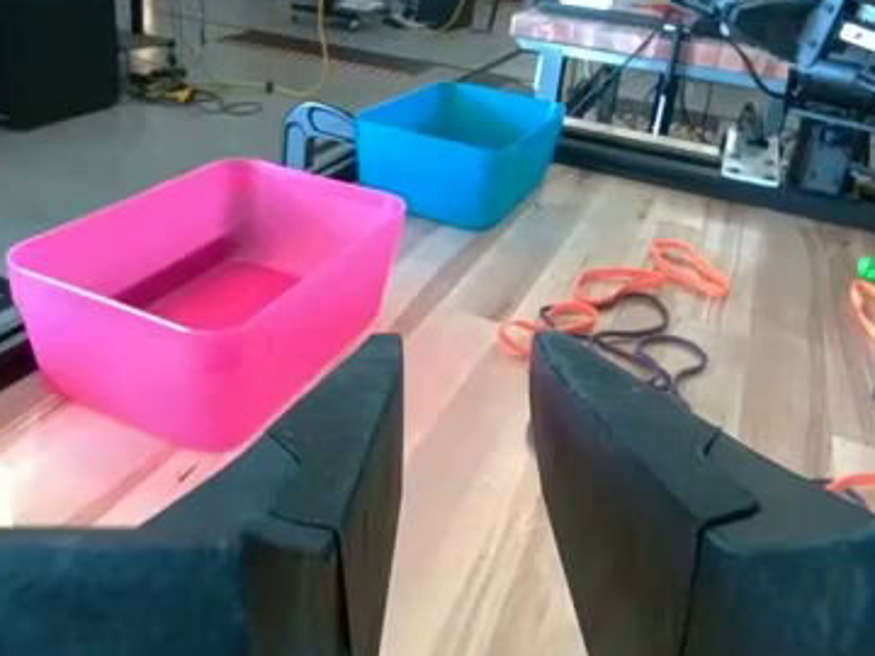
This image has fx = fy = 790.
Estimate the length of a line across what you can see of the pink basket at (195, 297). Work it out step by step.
Actual size ≈ 18.9 cm
Edge pixels: (47, 378), (399, 230)
Size in pixels = √((399 - 47)² + (378 - 230)²) = 382 px
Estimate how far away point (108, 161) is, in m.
3.063
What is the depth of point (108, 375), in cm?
33.8
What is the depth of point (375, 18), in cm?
535.3
